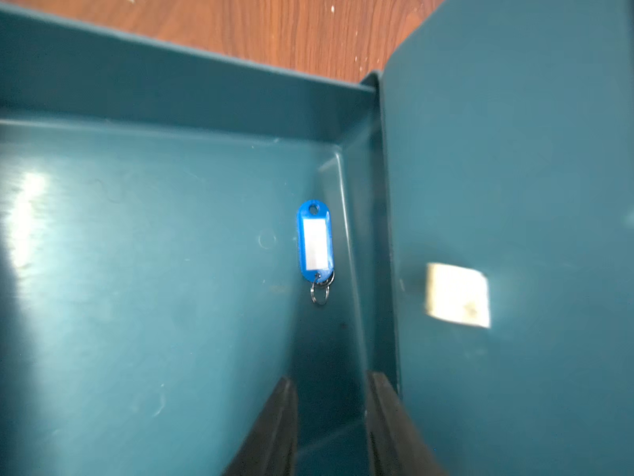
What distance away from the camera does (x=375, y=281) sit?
0.19m

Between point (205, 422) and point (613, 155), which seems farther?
point (205, 422)

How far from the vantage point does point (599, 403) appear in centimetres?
6.9

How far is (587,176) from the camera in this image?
6.9 cm

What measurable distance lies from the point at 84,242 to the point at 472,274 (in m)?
0.17

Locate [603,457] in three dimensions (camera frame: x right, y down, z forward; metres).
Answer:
(0.074, 0.053, 0.069)

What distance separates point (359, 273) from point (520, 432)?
0.13 m

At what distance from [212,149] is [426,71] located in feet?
0.39

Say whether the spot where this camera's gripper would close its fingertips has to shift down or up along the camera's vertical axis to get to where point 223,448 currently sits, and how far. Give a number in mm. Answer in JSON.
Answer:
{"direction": "down", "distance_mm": 58}

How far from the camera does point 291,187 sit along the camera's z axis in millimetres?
187

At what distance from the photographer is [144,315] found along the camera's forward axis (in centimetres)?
13.3

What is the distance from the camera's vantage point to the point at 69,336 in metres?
0.12

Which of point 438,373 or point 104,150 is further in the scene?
point 104,150

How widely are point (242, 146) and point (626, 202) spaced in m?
0.17

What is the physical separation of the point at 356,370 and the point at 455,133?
0.551 ft

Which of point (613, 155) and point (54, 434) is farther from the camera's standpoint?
point (54, 434)

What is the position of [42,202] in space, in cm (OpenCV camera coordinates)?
(-12.2, -1.4, 11.7)

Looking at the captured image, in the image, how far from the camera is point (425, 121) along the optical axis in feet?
0.35

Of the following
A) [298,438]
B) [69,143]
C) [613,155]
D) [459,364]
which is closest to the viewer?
[613,155]

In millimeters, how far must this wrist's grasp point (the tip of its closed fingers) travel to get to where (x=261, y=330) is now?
79

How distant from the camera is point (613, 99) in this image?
0.210ft

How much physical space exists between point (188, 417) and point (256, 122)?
6.10 inches

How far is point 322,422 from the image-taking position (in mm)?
182

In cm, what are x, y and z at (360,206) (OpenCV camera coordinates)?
(3.2, -2.1, 19.6)

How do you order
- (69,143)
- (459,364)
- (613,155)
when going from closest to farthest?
1. (613,155)
2. (459,364)
3. (69,143)

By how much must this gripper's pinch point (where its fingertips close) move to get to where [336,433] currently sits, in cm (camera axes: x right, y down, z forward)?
(1.4, 7.7, 9.1)

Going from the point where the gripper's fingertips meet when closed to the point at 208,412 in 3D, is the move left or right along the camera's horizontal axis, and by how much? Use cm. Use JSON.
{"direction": "left", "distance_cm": 5.9}
